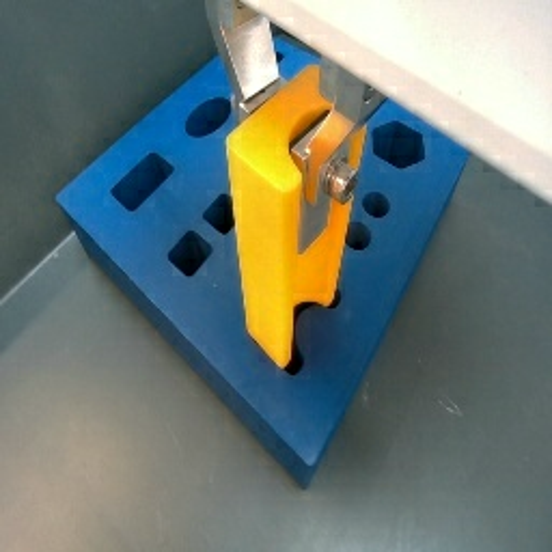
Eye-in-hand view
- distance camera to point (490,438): 21.1 cm
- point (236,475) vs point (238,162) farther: point (236,475)
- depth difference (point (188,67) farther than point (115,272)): 11.2 cm
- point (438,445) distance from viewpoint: 21.0 cm
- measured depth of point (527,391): 22.3 cm
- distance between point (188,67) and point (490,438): 35.9 cm
